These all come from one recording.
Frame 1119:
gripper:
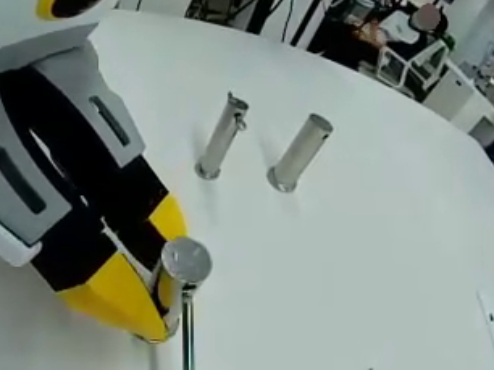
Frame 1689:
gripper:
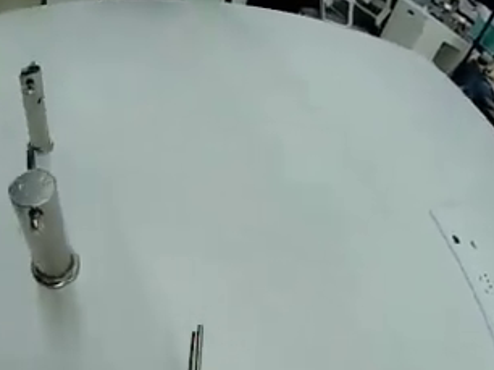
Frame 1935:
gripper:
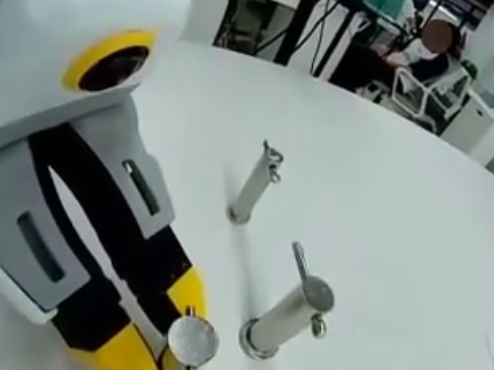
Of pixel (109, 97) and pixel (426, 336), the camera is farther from pixel (426, 336).
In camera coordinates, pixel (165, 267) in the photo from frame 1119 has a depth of 11.5 centimeters.
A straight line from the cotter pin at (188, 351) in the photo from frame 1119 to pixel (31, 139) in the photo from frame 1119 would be 9.9 centimeters long.
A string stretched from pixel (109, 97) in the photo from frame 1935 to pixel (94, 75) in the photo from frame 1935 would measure 3.8 centimeters.
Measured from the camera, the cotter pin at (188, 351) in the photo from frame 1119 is 11.9 centimeters away.
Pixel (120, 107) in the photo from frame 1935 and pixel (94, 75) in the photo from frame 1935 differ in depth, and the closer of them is pixel (94, 75) in the photo from frame 1935.
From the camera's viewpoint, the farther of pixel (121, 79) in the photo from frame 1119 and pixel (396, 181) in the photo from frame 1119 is pixel (396, 181) in the photo from frame 1119.
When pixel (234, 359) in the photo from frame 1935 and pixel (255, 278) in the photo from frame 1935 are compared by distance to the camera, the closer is pixel (234, 359) in the photo from frame 1935.
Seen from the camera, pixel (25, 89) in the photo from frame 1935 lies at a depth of 7.2 centimeters.
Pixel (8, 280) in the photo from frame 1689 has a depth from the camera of 14.0 centimeters.
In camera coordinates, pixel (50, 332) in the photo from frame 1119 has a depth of 13.1 centimeters.
